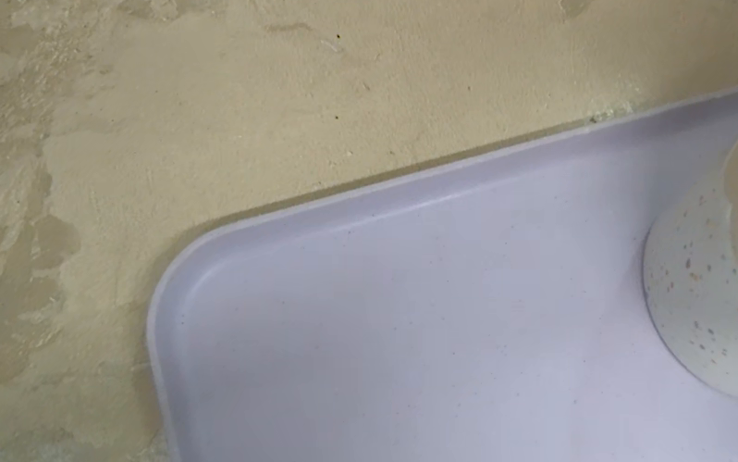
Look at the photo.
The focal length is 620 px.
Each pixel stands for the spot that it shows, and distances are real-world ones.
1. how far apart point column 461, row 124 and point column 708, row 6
Roughly 13.7 cm.
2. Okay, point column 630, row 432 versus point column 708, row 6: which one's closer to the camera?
Going with point column 630, row 432.
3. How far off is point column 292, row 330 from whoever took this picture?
Estimated at 23.4 cm.
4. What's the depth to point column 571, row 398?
That's 22.2 cm.
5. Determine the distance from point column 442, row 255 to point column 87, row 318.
roughly 13.0 cm
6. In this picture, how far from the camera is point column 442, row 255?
Roughly 24.3 cm.
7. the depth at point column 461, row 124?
26.6 cm.
